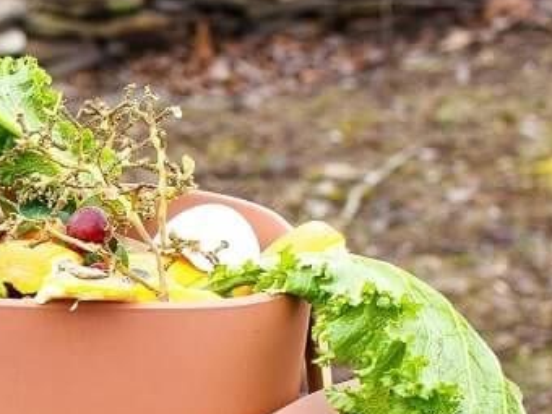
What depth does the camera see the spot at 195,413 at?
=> 109.7 cm
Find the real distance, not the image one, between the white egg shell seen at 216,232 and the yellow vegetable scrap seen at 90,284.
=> 11.7 cm
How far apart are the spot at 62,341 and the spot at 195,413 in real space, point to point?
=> 6.2 cm
